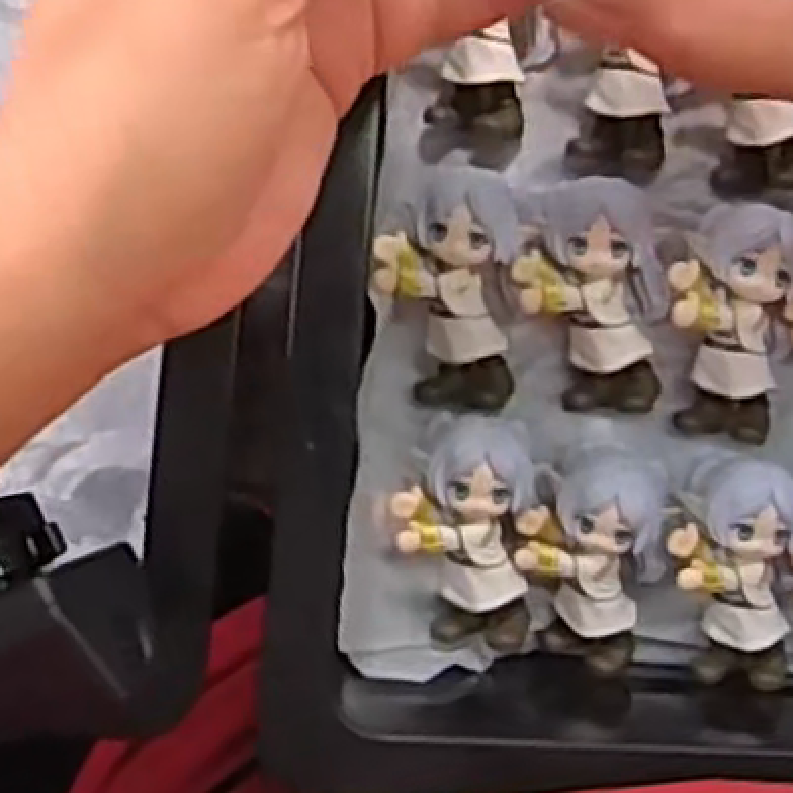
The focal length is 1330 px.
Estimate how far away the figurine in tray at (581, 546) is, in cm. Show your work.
Edge pixels: (601, 446), (601, 675)
Real span ≈ 6.1 cm
Apparent span = 675 − 446 = 229 px
Depth = focal length × real span ÷ apparent span = 1330 × 6.1 ÷ 229 = 35.4 cm
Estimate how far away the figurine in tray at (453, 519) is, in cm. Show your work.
Edge pixels: (465, 413), (453, 648)
Real span ≈ 6.3 cm
Apparent span = √((465 − 453)² + (648 − 413)²) = 235 px
Depth = focal length × real span ÷ apparent span = 1330 × 6.3 ÷ 235 = 35.7 cm
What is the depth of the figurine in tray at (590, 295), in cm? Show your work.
Edge pixels: (571, 179), (620, 412)
Real span ≈ 6.4 cm
Apparent span = √((620 − 571)² + (412 − 179)²) = 238 px
Depth = focal length × real span ÷ apparent span = 1330 × 6.4 ÷ 238 = 35.8 cm
